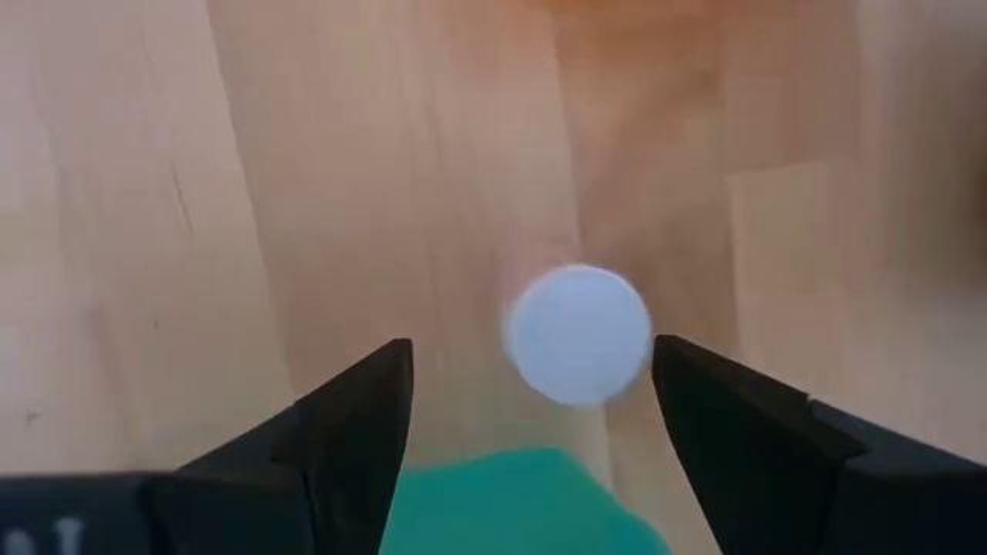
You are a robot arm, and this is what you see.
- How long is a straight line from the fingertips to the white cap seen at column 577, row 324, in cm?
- 2.0cm.
